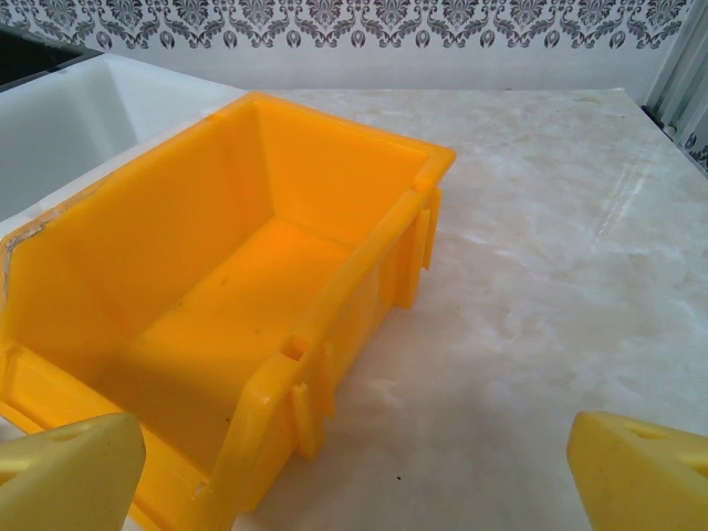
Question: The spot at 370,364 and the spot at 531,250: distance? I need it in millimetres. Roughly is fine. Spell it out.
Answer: one hundred twenty-seven millimetres

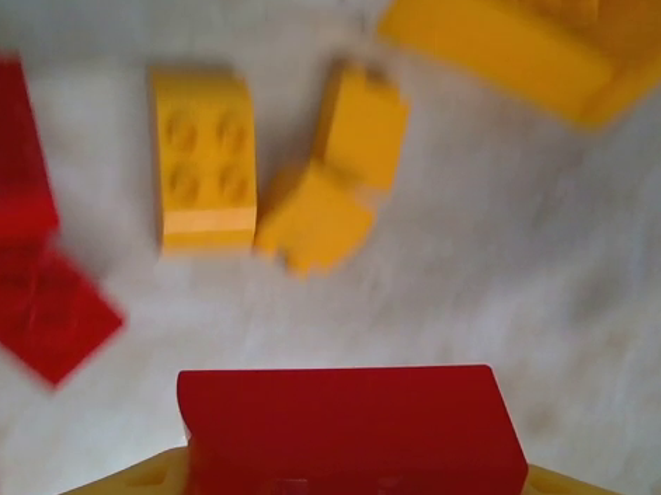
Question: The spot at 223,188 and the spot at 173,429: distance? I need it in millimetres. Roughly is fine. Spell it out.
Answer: ninety-six millimetres

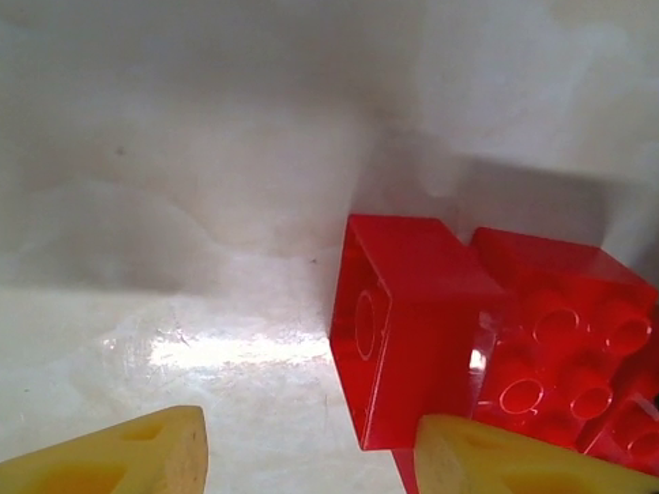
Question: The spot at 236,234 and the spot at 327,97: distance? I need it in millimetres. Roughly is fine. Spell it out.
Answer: thirty-one millimetres

